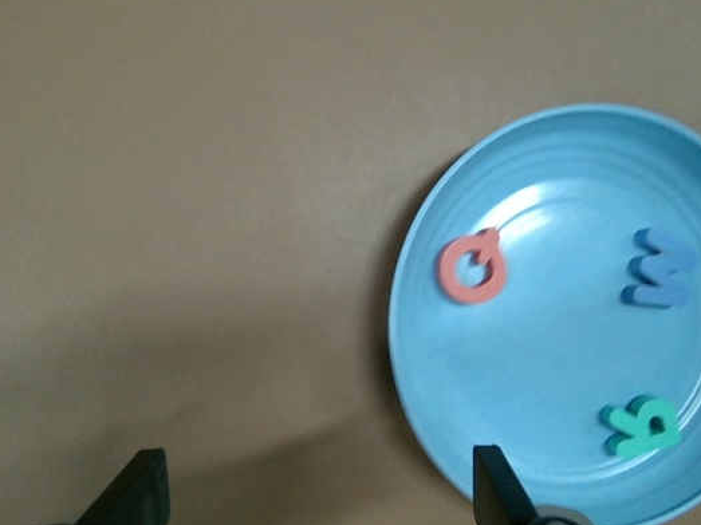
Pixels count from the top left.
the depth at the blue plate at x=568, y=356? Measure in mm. The depth is 253 mm.
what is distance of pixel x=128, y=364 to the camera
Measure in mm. Around 233 mm.
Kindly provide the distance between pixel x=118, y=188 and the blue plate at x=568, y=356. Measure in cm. Straight line: 22.7 cm.
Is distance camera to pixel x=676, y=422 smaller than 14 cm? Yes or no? No.
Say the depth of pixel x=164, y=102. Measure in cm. About 23.7 cm from the camera.
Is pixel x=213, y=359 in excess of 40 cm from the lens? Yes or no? No.
